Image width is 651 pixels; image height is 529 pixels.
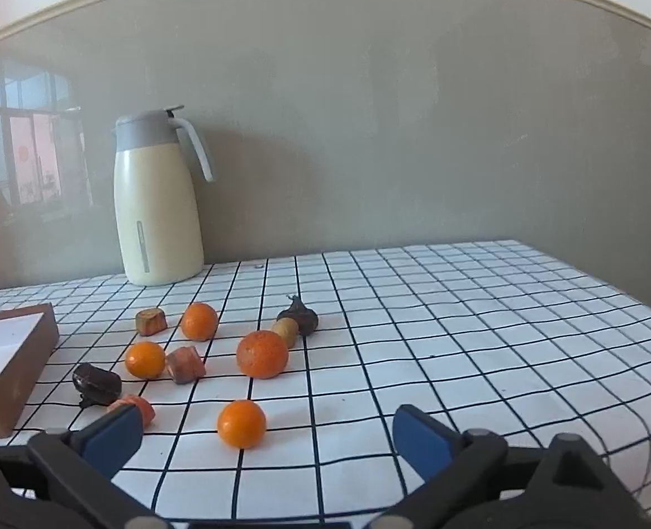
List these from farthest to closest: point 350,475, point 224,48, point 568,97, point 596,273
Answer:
1. point 596,273
2. point 568,97
3. point 224,48
4. point 350,475

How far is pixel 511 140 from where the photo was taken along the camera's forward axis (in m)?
0.707

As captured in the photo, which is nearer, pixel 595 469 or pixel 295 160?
pixel 595 469

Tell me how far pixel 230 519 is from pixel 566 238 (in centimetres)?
81.7

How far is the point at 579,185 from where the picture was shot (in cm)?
73.6

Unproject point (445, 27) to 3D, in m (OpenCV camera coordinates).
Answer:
(0.230, -0.436, 0.653)

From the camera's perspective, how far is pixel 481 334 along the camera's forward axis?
0.377m

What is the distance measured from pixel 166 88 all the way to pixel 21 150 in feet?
1.032

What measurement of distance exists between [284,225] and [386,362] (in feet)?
1.363

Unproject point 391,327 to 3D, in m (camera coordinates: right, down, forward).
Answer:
(0.066, 0.061, 0.408)

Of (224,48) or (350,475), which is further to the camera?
(224,48)

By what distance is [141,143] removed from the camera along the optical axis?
54.6 cm

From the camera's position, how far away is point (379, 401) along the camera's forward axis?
282mm

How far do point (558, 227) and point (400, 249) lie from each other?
1.163 ft

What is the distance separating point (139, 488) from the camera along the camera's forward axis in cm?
19.7

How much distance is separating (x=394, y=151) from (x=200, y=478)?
2.007ft

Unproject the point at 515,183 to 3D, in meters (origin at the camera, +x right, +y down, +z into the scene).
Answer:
(0.362, -0.158, 0.725)

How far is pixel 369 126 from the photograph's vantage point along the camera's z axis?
2.243 ft

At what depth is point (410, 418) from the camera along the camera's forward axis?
120 mm

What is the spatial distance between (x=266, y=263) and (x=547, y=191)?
1.841 ft

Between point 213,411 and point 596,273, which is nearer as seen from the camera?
point 213,411

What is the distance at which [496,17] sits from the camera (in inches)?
25.72

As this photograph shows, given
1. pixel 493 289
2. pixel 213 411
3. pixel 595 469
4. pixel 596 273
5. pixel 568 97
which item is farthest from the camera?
pixel 596 273
